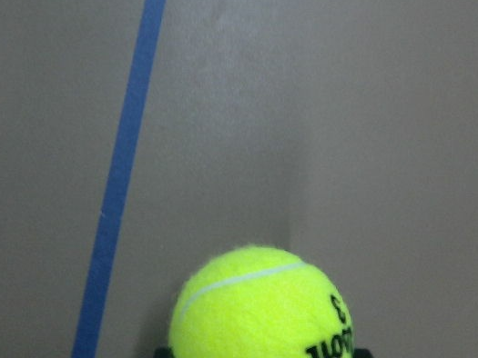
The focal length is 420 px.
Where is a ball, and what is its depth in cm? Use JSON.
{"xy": [257, 303], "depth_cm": 13.6}
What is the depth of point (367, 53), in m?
0.248
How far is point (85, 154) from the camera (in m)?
0.203
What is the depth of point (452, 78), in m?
0.259
